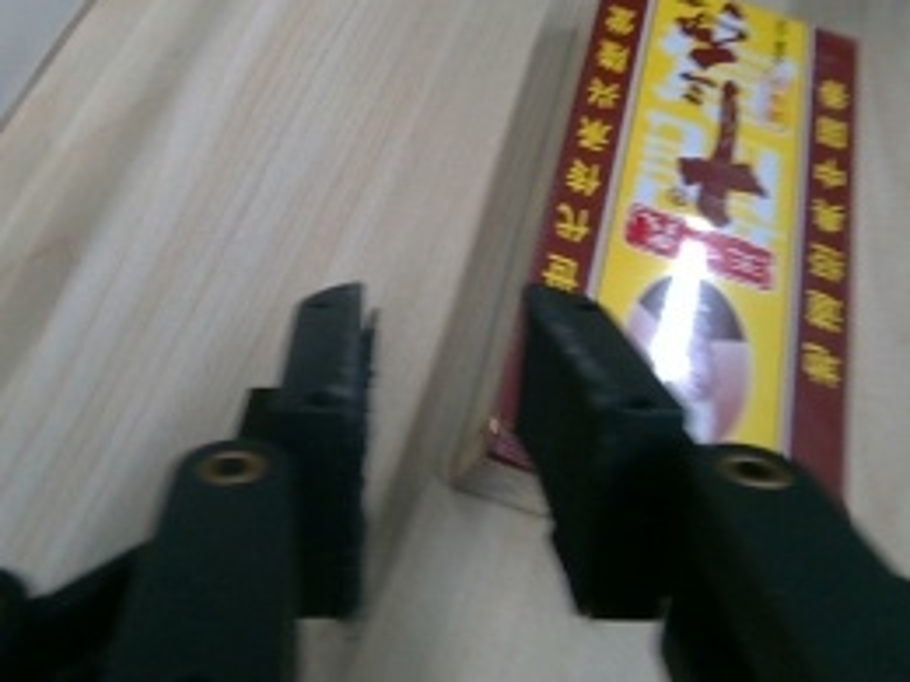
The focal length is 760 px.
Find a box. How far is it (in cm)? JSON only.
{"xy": [701, 201], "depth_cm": 14.2}
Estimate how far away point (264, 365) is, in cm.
14.3
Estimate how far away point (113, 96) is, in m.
0.165
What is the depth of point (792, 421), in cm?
12.5
